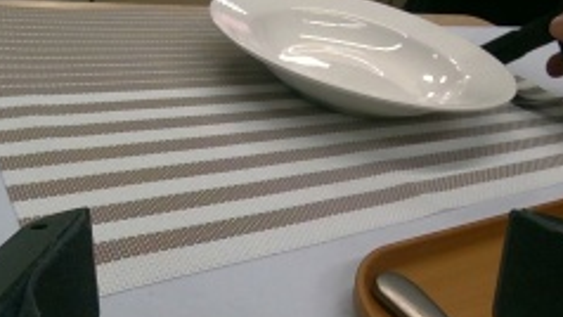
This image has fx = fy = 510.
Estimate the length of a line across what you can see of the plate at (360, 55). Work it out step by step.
Physical size ≈ 19.5 cm
Edge pixels: (212, 7), (499, 103)
Size in pixels = √((499 - 212)² + (103 - 7)²) = 303 px
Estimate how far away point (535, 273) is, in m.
0.09
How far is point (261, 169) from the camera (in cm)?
26.3
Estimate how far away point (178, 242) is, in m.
0.21
